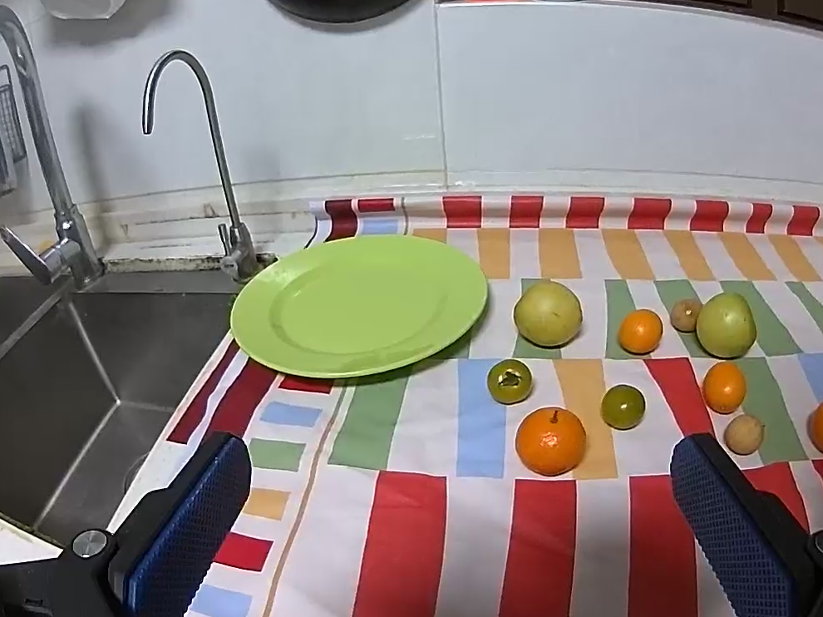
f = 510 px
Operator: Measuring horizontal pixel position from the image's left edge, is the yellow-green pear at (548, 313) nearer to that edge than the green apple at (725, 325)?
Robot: yes
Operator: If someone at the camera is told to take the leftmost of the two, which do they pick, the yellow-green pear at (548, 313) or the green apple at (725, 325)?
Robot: the yellow-green pear
